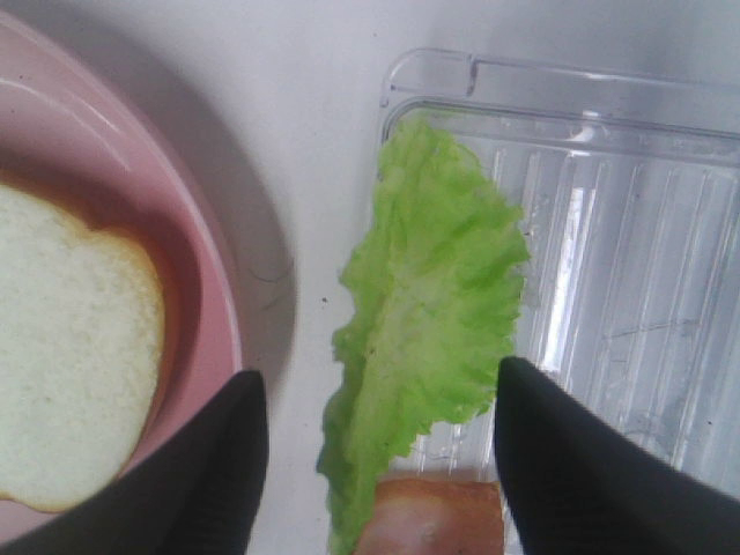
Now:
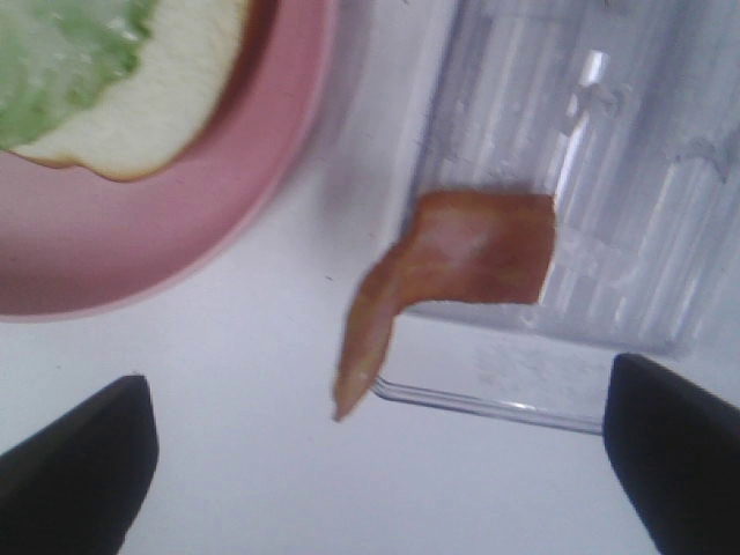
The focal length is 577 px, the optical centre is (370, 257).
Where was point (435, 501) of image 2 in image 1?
out of view
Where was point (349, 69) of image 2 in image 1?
[283, 367]
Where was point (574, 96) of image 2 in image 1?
hidden
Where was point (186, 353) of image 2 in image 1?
out of view
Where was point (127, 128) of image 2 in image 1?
[53, 466]
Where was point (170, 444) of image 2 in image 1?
out of view
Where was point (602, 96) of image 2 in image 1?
hidden
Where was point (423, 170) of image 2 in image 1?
hidden
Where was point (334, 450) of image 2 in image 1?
out of view
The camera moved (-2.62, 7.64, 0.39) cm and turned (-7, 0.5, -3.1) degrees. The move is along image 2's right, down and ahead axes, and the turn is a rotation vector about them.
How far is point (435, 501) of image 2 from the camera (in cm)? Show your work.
Same point in image 1: out of view, so can't triangulate
Depth ≈ 25.2 cm
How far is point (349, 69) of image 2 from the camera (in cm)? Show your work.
Same point in image 1: (283, 367)
Lens distortion: small
Corrected for the turn = (283, 367) rotated by (7, -0.5, 3.1) degrees = (275, 290)
Parallax in y = 290 - 69 = 221 px
Pixels from centre = 290 - 257 = 33 px
Depth = (focal length × move down - pixels from centre × move ahead) / parallax = (577 × 7.64 - 33 × 0.39) / 221 = (4408.28 - 12.87) / 221 = 4395.41 / 221 = 19.9 cm
